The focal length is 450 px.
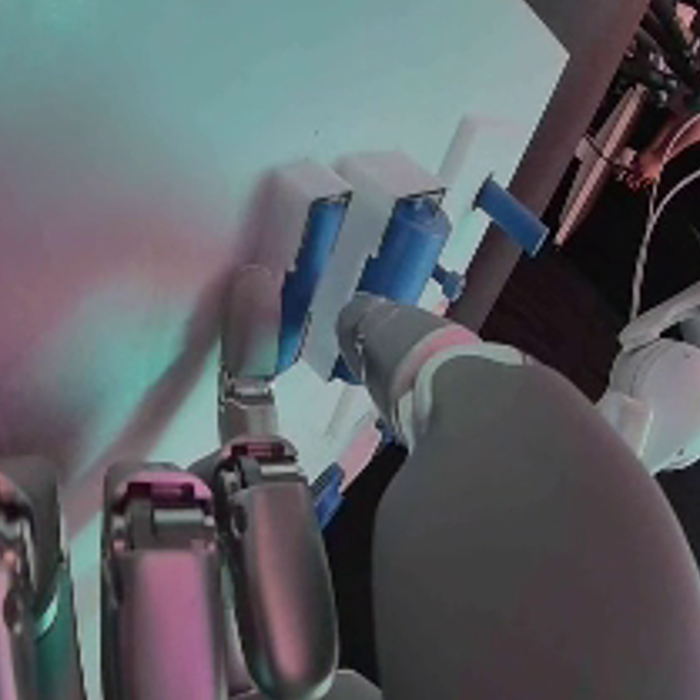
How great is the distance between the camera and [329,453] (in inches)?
12.72

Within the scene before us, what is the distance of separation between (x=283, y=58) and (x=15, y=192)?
6.1 cm

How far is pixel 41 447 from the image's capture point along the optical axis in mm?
87

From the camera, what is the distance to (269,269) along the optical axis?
0.123m

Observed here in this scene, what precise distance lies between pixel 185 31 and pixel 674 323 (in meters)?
0.402

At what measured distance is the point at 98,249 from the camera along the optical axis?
0.079 m

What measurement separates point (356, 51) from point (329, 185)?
0.031m

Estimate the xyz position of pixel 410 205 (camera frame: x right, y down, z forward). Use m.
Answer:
(0.019, -0.037, 0.141)

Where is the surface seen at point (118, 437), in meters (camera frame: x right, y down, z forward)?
(-0.063, 0.018, 0.111)

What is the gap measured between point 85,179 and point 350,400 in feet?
0.705

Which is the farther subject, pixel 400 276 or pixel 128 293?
pixel 400 276

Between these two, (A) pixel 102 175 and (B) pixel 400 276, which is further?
(B) pixel 400 276

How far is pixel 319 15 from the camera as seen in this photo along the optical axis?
0.314 feet

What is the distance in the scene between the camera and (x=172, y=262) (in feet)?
0.323

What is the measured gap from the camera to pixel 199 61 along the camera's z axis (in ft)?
0.255

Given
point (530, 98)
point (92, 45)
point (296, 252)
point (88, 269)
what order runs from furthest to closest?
point (530, 98), point (296, 252), point (88, 269), point (92, 45)

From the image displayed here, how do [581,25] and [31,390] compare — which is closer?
[31,390]

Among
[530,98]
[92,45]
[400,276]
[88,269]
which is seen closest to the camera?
[92,45]

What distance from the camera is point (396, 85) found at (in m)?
0.136

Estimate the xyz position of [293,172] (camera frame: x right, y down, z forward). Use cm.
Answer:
(-1.4, -3.7, 11.4)

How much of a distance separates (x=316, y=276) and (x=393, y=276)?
0.097 ft

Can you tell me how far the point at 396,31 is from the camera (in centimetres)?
12.1

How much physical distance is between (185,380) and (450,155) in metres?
0.141
